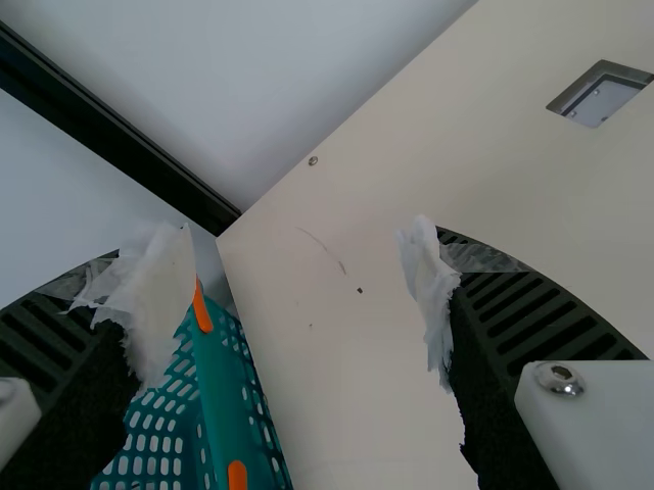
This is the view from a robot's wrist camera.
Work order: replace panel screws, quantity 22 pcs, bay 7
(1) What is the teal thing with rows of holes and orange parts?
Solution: It's a plastic basket.
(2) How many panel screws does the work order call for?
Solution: 22 pcs
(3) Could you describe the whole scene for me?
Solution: Two black, ribbed gripper fingers with torn white material at their tips reach in over a pale, mostly bare surface. A teal plastic basket with orange parts sits at the lower left, and a black strip runs across the light background at the upper left. A metal-framed rectangular recess is set into the pale surface at the upper right.
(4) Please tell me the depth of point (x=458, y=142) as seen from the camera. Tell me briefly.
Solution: About 39.9 centimeters from the camera.
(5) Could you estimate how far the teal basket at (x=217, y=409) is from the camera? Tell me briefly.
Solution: Around 30.3 centimeters.
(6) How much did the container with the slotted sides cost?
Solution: The photo doesn't show what it cost, so I can't tell.
